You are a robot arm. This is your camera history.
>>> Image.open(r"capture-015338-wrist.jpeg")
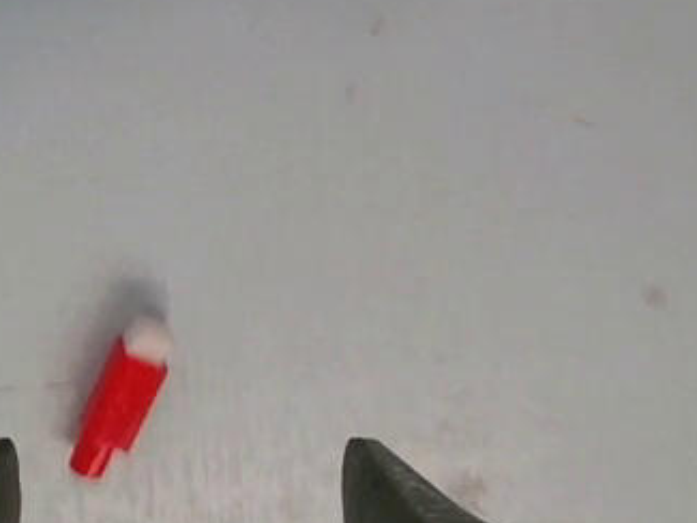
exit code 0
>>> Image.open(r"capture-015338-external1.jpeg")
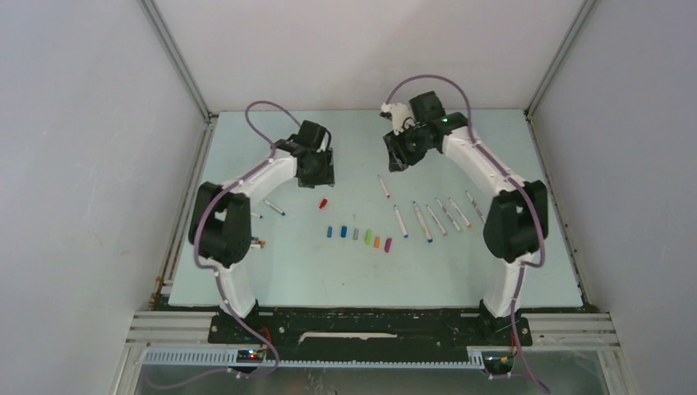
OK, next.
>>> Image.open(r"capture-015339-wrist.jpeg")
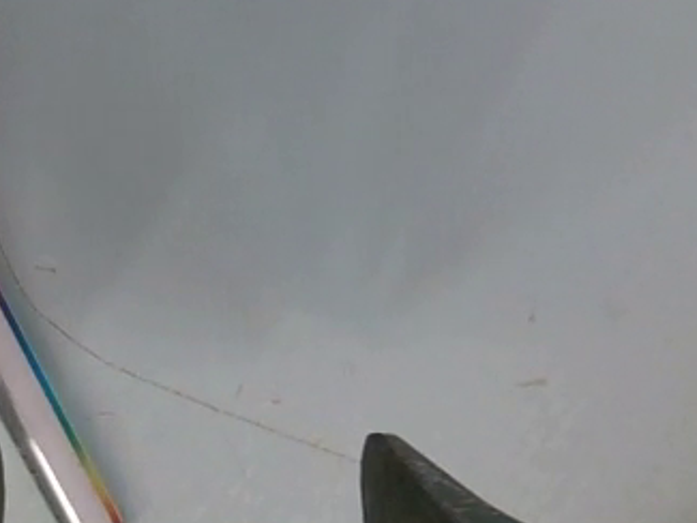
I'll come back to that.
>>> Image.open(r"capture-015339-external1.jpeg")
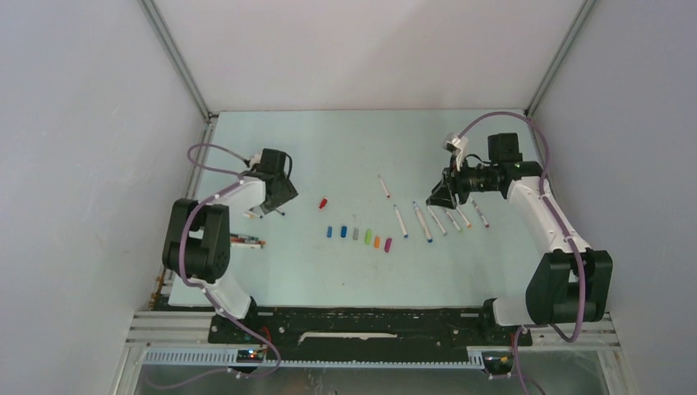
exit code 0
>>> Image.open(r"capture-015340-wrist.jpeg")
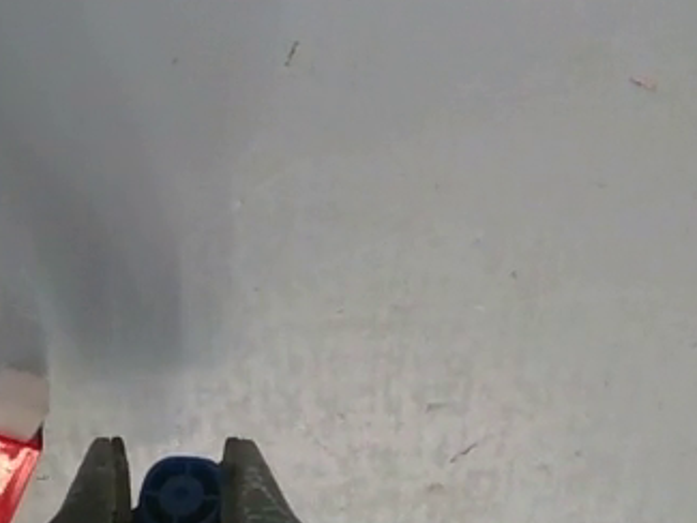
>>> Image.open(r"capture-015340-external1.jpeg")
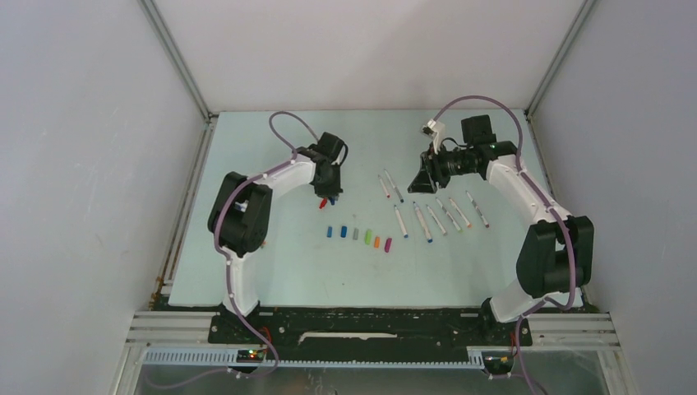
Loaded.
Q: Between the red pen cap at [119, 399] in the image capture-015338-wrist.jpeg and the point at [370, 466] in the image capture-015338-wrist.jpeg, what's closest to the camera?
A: The point at [370, 466] in the image capture-015338-wrist.jpeg sits closer.
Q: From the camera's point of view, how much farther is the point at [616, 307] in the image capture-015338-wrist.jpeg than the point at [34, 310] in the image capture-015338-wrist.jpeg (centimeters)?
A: The gap is 4.9 centimetres.
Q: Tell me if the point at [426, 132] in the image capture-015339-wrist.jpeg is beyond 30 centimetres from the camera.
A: nope
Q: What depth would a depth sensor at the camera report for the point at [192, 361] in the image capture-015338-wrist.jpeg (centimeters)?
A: 22.0 centimetres or so.
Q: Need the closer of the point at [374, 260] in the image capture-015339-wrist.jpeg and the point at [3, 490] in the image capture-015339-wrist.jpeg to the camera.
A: The closer one is the point at [3, 490] in the image capture-015339-wrist.jpeg.
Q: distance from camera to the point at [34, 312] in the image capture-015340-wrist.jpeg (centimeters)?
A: Close to 14.7 centimetres.
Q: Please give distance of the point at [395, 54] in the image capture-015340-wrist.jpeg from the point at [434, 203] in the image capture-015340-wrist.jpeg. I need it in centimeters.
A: ~2.6 centimetres
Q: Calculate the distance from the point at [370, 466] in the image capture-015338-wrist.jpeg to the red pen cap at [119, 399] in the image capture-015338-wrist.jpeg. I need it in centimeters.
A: Just about 9.3 centimetres.
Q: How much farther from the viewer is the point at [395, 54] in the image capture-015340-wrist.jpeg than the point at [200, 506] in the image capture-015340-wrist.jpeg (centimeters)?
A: About 2.9 centimetres.
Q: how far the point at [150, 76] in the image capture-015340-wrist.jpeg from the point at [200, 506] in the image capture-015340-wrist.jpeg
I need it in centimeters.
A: About 6.4 centimetres, straight-line.
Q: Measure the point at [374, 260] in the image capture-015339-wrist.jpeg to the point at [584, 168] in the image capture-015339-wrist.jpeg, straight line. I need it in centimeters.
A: I'd say 4.1 centimetres.
